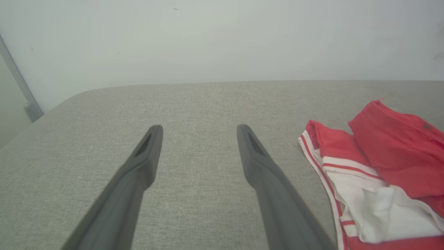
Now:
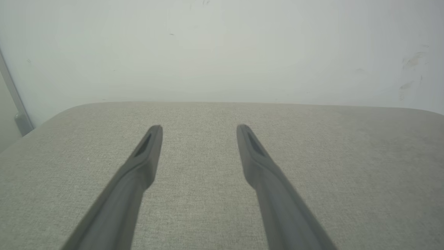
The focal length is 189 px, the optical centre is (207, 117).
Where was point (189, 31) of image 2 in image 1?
[194, 4]
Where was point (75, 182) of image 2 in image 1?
[79, 173]
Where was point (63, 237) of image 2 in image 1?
[66, 233]
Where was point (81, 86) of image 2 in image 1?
[86, 71]
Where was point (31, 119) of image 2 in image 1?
[40, 107]
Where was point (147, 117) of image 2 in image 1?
[153, 100]
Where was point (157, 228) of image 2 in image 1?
[166, 222]
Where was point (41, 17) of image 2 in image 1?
[38, 0]
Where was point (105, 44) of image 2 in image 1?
[106, 25]
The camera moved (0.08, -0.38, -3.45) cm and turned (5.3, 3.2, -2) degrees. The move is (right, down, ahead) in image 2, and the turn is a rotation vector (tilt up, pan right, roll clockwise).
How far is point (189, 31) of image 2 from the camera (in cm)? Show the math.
In image 1: (194, 4)
Lens distortion: small
With the camera's turn undone = (194, 4) rotated by (-5.3, -3.2, 2) degrees = (188, 26)
Parallax in y = 26 - 31 = -5 px, too small to triangulate
Depth by eye ≈ 60.2 cm
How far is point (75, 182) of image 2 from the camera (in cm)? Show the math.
In image 1: (79, 173)
Lens distortion: small
With the camera's turn undone = (79, 173) rotated by (-5.3, -3.2, 2) degrees = (56, 190)
Parallax in x = 56 - 75 = -19 px
Pixels from centre = 56 - 207 = -151 px
Depth = (focal length * move right - pixels from centre * move ahead) / parallax = (189 * 0.08 - (-151) * (-3.45)) / (-19) = (15.12 - 520.95) / (-19) = -505.83 / (-19) = 26.6 cm
